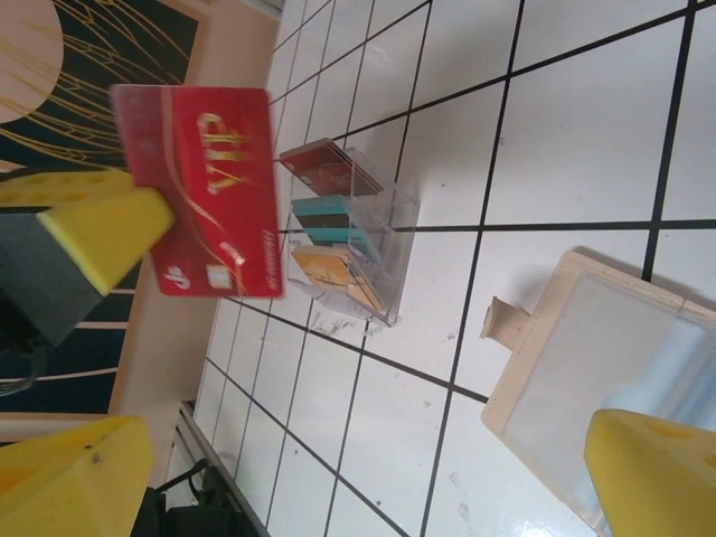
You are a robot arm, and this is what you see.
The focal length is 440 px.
In this image, the depth of the red card near 207,197 is roughly one hundred sixty-six millimetres.
The red card near 207,197 and the tray near 394,224 are one hundred ninety-three millimetres apart.
Compared with the surface at 691,401, the surface at 580,65 is farther from the lens by seventy-four millimetres.
The distance from the camera to the tray near 394,224 comes out to three hundred forty millimetres.
Relative to the camera, the surface at 559,63 sits at a depth of two hundred forty-nine millimetres.
Of the surface at 463,467 and the surface at 121,486, the camera is closer to the surface at 121,486.
